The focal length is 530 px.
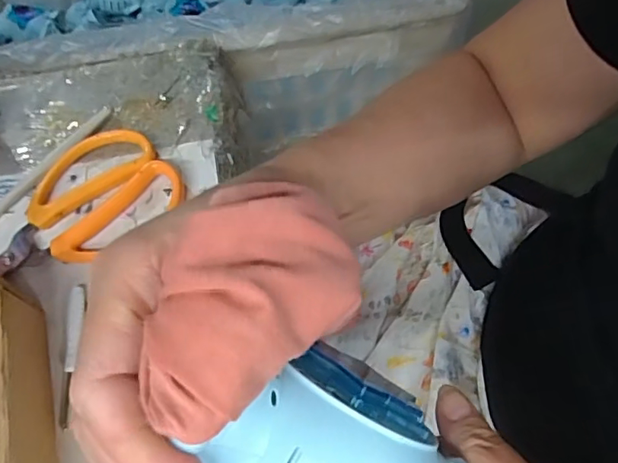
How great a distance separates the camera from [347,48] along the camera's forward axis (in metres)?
0.483

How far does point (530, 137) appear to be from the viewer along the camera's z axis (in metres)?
0.323

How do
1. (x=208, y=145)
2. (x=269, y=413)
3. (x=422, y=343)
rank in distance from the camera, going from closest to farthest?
1. (x=269, y=413)
2. (x=208, y=145)
3. (x=422, y=343)

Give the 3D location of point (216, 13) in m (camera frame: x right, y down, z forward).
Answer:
(-0.077, -0.182, 0.444)

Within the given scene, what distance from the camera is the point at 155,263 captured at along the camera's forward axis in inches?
6.38

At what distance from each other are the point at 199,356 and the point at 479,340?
352 millimetres

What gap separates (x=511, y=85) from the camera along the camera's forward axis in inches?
11.85

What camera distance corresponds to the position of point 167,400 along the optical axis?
0.444ft

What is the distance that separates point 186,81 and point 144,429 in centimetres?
32.8

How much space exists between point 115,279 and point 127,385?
0.032m

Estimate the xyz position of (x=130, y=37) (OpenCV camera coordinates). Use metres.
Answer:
(-0.147, -0.160, 0.439)

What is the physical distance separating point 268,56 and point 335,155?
0.854ft

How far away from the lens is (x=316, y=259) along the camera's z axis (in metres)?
0.161

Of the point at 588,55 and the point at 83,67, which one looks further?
the point at 83,67

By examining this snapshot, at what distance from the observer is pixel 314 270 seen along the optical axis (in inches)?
6.19

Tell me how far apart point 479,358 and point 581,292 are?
0.108 meters

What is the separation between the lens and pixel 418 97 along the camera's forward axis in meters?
0.292

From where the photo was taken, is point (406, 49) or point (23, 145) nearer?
point (23, 145)

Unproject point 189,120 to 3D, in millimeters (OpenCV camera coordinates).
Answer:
(-89, -82, 393)

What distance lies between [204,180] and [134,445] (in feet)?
0.835

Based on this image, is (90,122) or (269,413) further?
(90,122)

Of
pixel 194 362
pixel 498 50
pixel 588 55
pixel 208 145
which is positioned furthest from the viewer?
pixel 208 145

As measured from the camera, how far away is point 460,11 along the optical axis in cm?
45.5
